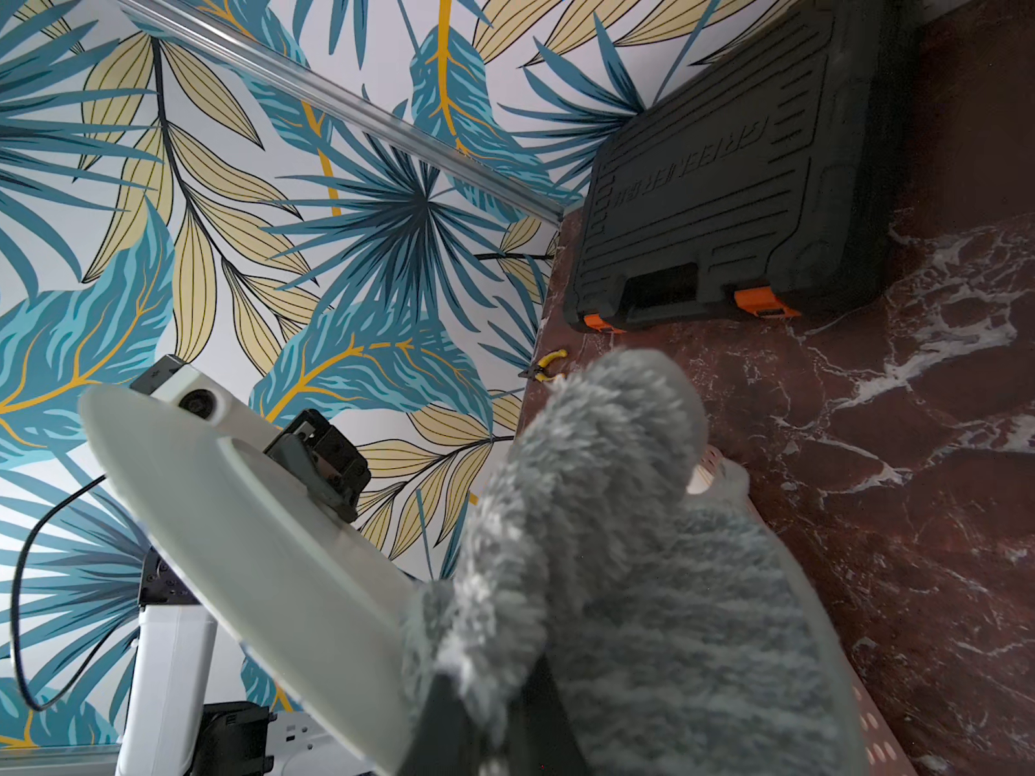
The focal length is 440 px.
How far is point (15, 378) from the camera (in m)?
0.584
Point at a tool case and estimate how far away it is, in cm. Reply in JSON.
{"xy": [739, 205], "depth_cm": 41.4}
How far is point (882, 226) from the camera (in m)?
0.351
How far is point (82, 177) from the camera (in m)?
0.606
